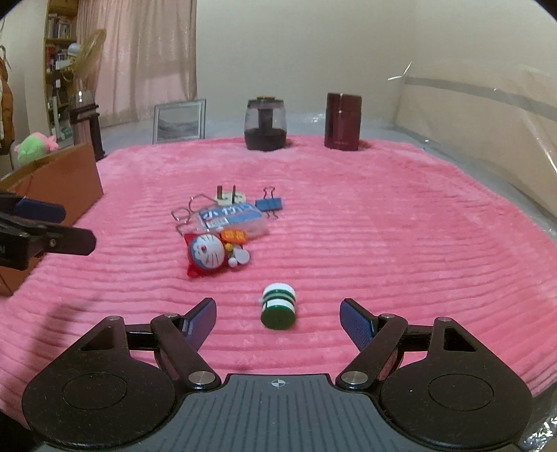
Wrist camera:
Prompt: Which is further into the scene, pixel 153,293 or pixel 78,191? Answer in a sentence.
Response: Of pixel 153,293 and pixel 78,191, the one sitting further away is pixel 78,191.

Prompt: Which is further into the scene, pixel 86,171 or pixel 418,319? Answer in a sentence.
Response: Checking pixel 86,171 against pixel 418,319, the farther from the camera turns out to be pixel 86,171.

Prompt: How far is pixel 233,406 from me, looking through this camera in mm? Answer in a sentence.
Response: By my estimate, pixel 233,406 is 48 mm from the camera.

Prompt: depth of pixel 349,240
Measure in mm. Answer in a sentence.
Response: Pixel 349,240 is at a depth of 341 mm.

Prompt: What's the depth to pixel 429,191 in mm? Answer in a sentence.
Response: Seen from the camera, pixel 429,191 lies at a depth of 488 mm.

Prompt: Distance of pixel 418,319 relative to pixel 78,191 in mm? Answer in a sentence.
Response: The 3D distance between pixel 78,191 and pixel 418,319 comes to 580 mm.

